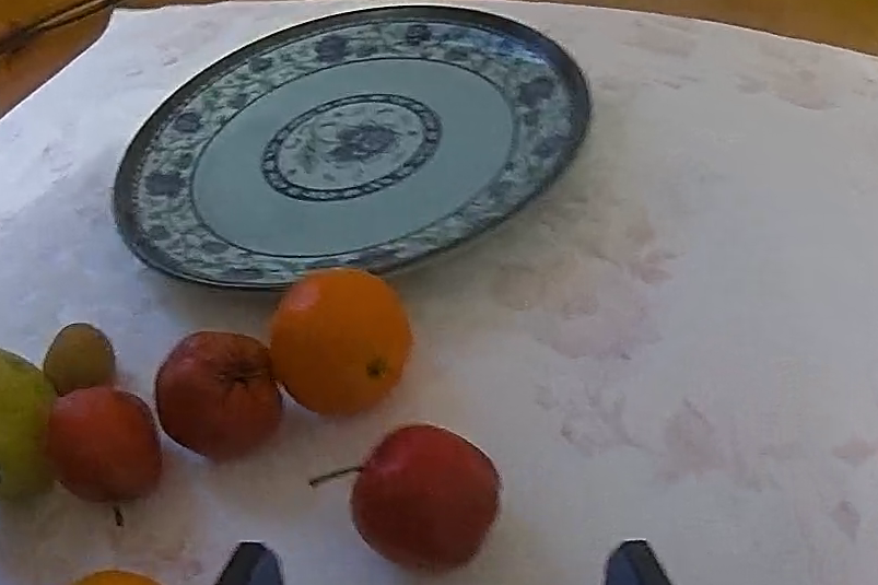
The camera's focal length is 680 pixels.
Prompt: Report the depth value at the red apple at (102,439).
A. 14.9cm B. 7.4cm C. 3.6cm D. 30.0cm
Response: A. 14.9cm

Prompt: How far should the jaws open to grab the orange fruit at (338,335)?
A. 11.9cm B. 6.3cm C. 3.4cm
Response: C. 3.4cm

Prompt: Which is farther away in this picture, the orange fruit at (338,335) or the plate?
A. the plate B. the orange fruit
Response: A. the plate

